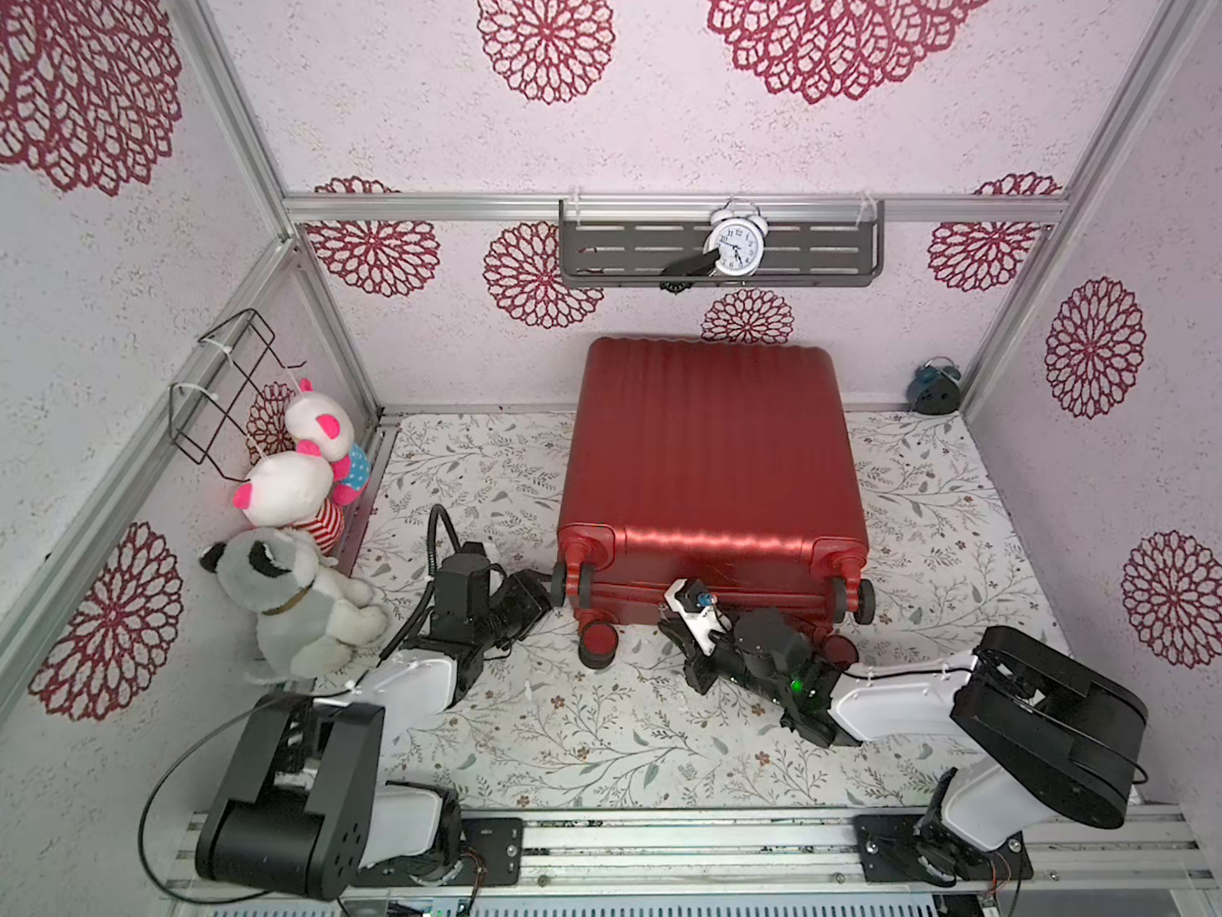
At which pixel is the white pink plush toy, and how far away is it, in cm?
(321, 426), 93.5 cm
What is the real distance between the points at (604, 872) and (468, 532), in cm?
54.5
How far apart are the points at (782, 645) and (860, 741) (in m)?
0.121
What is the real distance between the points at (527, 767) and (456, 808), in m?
0.149
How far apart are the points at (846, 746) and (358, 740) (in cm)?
48.0
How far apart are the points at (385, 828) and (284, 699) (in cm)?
16.6
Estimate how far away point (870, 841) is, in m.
0.763
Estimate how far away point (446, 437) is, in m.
1.199
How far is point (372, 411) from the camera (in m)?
1.251
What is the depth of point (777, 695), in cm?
71.2
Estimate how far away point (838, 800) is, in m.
0.797
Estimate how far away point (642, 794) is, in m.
0.803
